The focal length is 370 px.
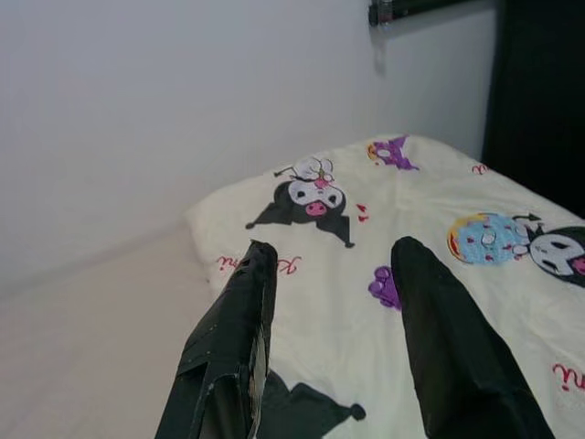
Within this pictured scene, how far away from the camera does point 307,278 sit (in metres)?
0.622

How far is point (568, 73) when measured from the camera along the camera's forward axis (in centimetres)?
88.6

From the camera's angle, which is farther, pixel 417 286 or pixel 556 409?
pixel 556 409

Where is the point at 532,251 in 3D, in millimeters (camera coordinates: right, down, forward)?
(379, 54, 605)

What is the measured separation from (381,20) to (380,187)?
39.8 cm

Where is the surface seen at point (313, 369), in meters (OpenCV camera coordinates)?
(0.021, 0.194, 0.482)

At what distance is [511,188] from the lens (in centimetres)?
75.3

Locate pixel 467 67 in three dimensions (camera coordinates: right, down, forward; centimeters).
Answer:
(47.3, -42.1, 104.2)

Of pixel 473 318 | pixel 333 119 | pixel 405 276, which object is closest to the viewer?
pixel 473 318

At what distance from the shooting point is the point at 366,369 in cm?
47.4

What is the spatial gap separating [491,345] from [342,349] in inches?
18.22

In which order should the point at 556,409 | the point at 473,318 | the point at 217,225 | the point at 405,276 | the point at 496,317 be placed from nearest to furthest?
the point at 473,318, the point at 405,276, the point at 556,409, the point at 496,317, the point at 217,225

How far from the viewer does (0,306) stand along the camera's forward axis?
79.7cm

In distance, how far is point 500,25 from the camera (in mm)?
1011

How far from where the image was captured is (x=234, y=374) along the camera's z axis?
0.203 ft

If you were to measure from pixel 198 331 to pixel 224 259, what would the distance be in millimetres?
611

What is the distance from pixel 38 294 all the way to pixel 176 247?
308 millimetres

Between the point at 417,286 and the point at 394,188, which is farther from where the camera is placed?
the point at 394,188

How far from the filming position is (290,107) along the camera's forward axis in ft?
2.915

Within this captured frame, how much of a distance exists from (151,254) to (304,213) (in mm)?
364

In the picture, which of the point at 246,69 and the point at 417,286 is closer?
the point at 417,286

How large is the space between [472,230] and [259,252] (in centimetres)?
65.2

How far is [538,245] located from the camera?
61.4 centimetres
